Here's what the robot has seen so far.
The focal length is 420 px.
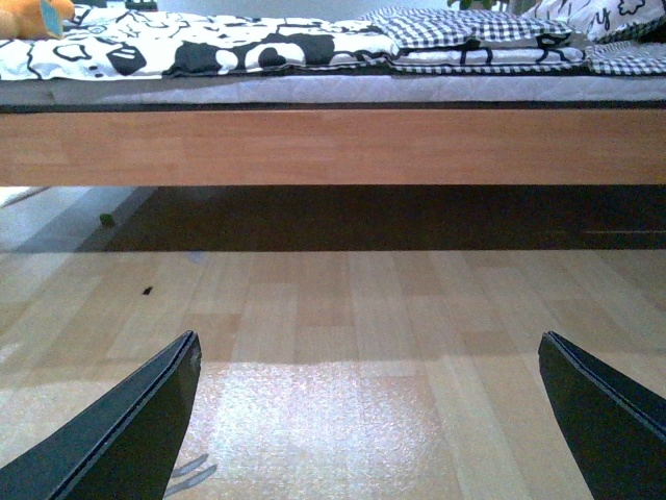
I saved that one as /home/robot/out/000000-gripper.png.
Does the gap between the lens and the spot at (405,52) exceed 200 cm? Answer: Nope
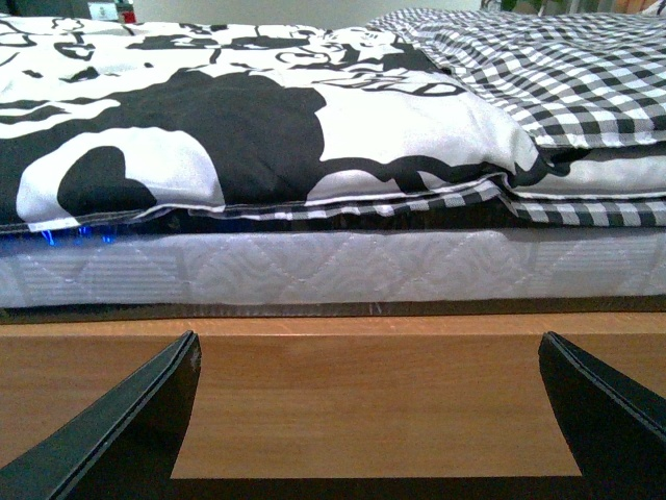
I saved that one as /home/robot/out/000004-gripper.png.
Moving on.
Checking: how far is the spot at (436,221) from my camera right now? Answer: Around 24.2 cm
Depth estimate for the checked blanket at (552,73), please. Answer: Around 33.5 cm
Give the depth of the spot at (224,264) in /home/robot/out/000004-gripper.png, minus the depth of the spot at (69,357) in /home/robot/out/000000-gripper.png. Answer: -58.0 cm
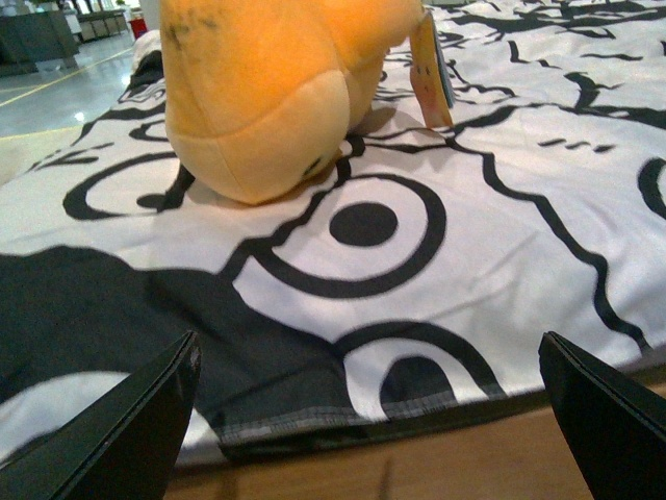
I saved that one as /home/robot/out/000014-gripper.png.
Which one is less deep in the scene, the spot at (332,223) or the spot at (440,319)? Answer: The spot at (440,319)
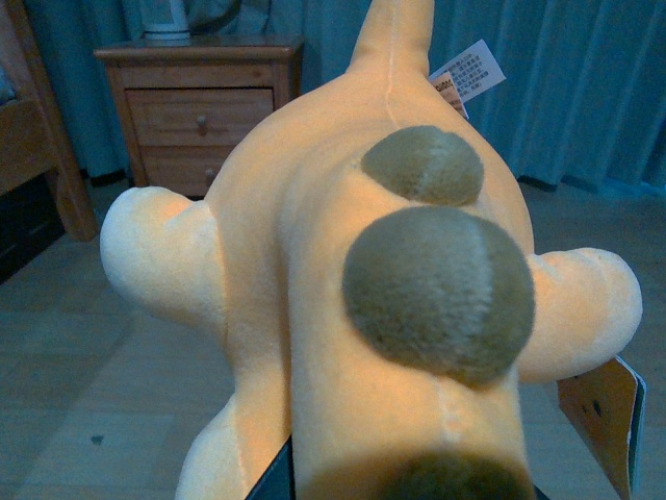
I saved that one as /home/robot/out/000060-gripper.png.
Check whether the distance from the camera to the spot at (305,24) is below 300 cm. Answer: Yep
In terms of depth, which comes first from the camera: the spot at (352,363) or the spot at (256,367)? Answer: The spot at (352,363)
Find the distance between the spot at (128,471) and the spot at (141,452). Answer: Around 3.1 cm
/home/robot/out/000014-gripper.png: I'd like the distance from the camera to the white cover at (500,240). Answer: Around 19.3 cm
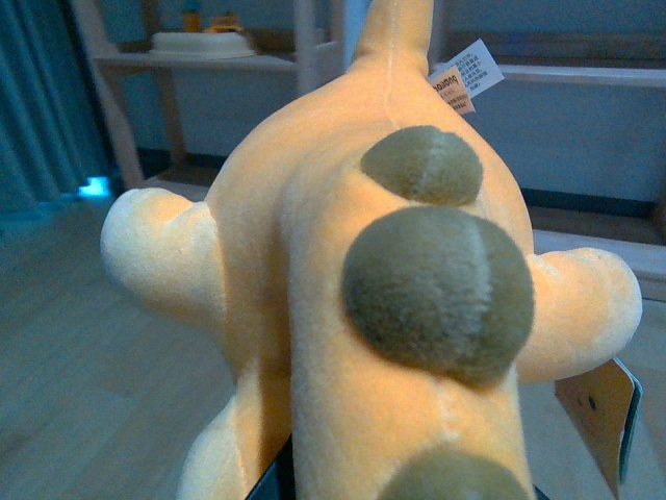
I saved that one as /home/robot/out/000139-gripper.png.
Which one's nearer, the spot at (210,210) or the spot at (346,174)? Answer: The spot at (346,174)
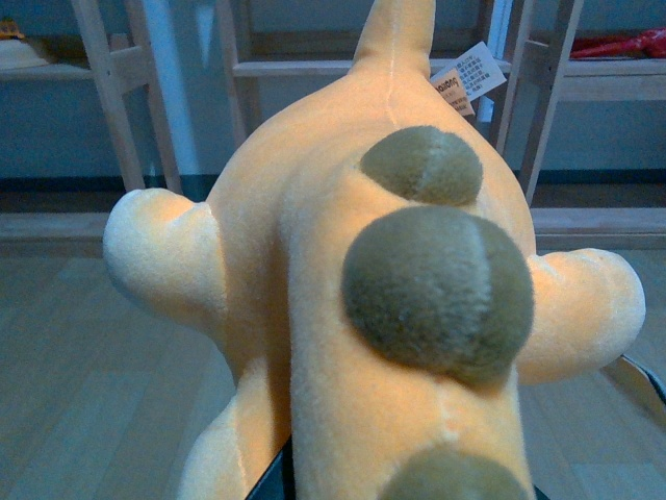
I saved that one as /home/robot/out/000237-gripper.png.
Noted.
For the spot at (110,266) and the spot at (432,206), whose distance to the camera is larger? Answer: The spot at (110,266)
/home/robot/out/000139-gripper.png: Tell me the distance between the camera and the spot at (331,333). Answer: Around 6.5 cm
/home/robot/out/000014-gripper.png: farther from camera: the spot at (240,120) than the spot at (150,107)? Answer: Nope
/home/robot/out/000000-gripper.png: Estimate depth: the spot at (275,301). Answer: Around 98.2 cm
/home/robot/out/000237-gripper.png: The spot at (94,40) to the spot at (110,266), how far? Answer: Around 93.7 cm
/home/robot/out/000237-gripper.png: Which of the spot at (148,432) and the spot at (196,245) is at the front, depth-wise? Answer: The spot at (196,245)
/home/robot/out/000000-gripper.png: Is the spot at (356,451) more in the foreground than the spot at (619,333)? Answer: Yep
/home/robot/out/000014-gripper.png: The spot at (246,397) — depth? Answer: Around 16.2 cm
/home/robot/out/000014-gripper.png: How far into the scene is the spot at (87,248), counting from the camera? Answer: Around 19.8 cm
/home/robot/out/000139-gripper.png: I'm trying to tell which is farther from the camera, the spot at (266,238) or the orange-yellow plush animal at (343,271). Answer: The spot at (266,238)
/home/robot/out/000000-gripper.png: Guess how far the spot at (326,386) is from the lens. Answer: Around 77.2 cm
